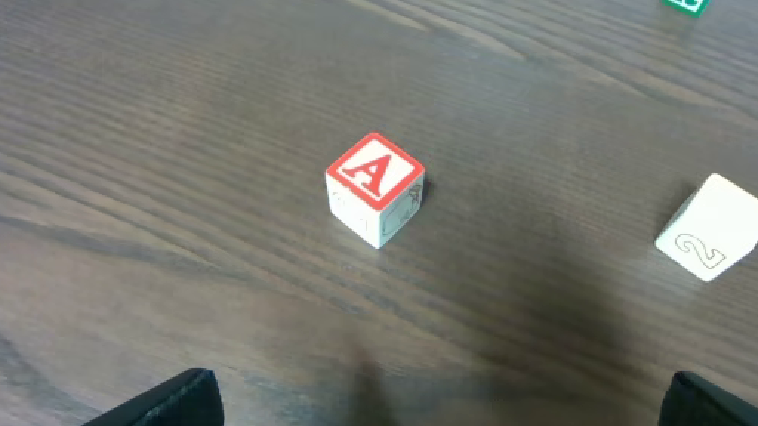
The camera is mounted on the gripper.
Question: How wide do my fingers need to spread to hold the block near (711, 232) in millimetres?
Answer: about 32 mm

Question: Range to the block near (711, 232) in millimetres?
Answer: about 202 mm

